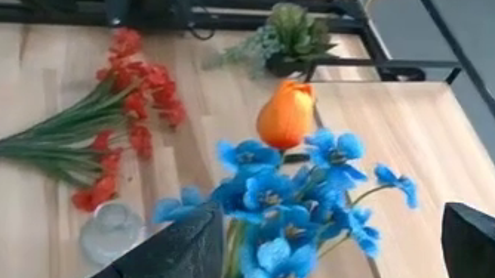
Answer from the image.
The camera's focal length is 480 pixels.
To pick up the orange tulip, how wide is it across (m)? about 0.032 m
